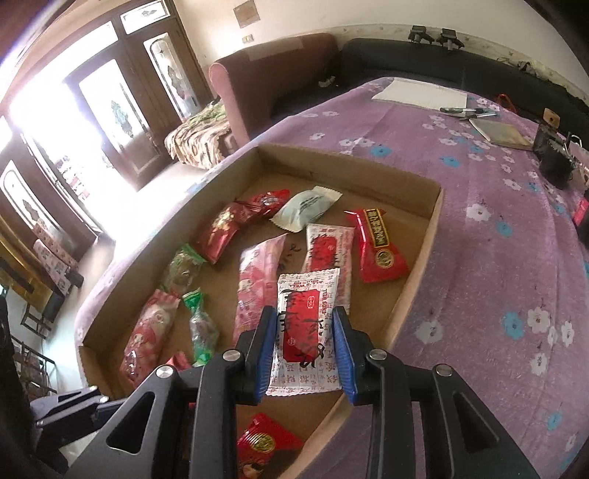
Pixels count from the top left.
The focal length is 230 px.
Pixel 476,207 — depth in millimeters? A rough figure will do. 164
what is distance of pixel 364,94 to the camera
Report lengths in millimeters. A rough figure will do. 374
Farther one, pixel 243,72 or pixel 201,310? pixel 243,72
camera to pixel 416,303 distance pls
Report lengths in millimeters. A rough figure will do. 137
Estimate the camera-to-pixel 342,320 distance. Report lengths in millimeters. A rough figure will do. 106
